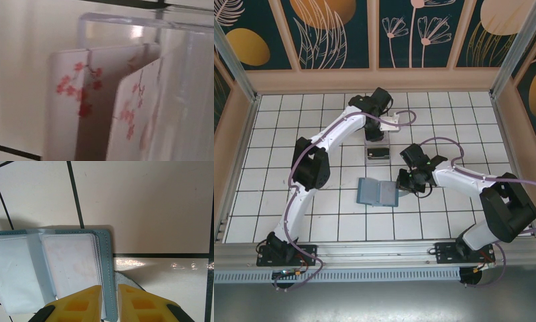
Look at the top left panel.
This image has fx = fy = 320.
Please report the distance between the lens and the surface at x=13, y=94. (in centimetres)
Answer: 18.7 cm
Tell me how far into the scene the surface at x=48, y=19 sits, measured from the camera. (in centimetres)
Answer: 16.9 cm
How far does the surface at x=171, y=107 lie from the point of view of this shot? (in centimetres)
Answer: 16.3 cm
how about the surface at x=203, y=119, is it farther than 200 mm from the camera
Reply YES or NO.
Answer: NO
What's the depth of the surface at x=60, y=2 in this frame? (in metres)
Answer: 0.165 m
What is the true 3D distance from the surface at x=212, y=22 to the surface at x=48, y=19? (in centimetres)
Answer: 8.4 cm
